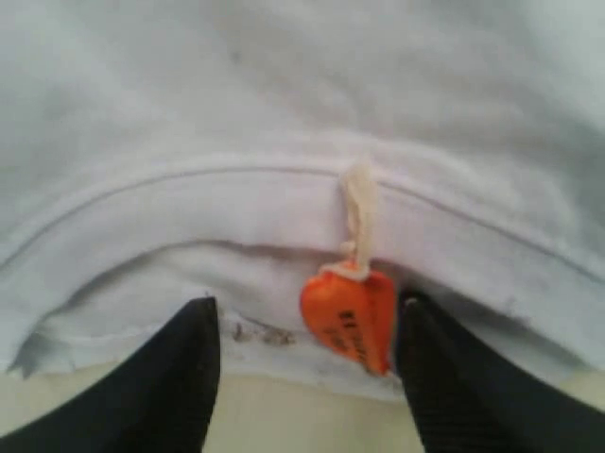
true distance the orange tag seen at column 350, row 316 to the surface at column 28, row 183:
8.7 centimetres
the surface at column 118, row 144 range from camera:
11.2 centimetres
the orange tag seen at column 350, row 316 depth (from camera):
11.3 centimetres
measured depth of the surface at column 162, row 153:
11.2 centimetres
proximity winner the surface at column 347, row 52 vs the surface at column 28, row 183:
the surface at column 347, row 52
